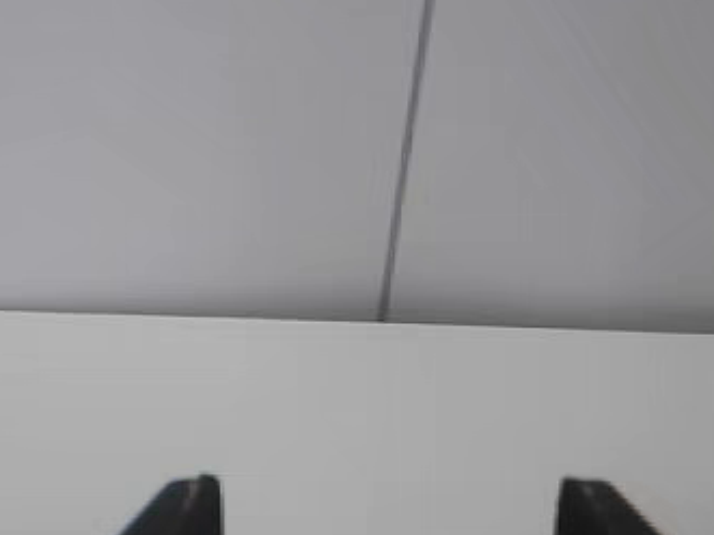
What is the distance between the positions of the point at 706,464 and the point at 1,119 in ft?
1.217

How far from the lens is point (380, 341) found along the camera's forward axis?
0.546 m

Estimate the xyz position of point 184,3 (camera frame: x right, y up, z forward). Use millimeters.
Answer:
(-80, 123, 495)

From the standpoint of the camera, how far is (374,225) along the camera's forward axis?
1.846 feet

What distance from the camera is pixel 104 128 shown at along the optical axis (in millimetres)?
525

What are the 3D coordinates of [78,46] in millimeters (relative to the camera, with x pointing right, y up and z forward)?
(-131, 104, 503)

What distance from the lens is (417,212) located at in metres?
0.562

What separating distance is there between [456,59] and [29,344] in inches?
9.88

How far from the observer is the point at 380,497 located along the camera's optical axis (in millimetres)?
451

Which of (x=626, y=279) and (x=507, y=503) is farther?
(x=626, y=279)

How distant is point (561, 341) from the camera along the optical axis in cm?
55.9

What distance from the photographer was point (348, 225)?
0.562 metres

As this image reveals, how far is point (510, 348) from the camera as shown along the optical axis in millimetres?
551

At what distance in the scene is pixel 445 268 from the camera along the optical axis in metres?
0.582

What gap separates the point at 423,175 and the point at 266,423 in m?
0.156

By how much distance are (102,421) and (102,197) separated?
12.6cm

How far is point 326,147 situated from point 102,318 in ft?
0.473

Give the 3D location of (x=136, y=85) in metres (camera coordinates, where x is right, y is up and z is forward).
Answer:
(-0.106, 0.088, 0.514)

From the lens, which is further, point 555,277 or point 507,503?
point 555,277

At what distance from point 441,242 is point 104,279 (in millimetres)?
182
